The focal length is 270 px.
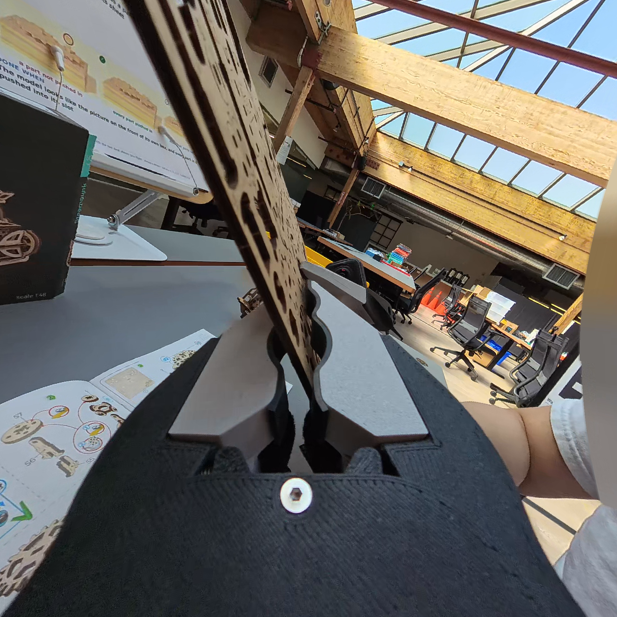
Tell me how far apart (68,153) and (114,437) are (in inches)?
10.68

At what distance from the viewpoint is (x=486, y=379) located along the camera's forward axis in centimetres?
402.4

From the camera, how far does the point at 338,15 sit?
406.5cm

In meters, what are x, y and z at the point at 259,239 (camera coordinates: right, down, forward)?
(-0.014, -0.019, 0.074)

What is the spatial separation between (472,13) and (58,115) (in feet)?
21.111

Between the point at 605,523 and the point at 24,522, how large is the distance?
16.77 inches

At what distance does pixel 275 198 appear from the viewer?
0.116m

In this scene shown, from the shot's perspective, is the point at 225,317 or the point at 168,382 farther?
the point at 225,317

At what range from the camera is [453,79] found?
11.788 ft

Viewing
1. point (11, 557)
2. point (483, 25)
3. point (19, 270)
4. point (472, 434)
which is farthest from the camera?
point (483, 25)

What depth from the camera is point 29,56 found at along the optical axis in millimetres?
251

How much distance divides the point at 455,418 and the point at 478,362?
555.9 cm

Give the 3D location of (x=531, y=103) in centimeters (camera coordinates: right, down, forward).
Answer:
(274.5, -251.9, 335.8)

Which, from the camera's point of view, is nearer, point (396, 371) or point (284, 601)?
point (284, 601)

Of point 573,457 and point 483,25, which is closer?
point 573,457

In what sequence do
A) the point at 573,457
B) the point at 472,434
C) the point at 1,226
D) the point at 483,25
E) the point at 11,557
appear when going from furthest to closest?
the point at 483,25 → the point at 573,457 → the point at 1,226 → the point at 11,557 → the point at 472,434

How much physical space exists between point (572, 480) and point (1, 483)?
19.89 inches

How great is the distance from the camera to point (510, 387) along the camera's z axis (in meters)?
4.183

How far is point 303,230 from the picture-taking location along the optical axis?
432.5 cm

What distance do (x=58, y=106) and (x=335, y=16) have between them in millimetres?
5645

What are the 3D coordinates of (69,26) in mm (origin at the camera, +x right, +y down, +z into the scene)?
(-247, -291, 274)

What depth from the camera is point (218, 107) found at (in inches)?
2.42

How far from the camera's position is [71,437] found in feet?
0.529
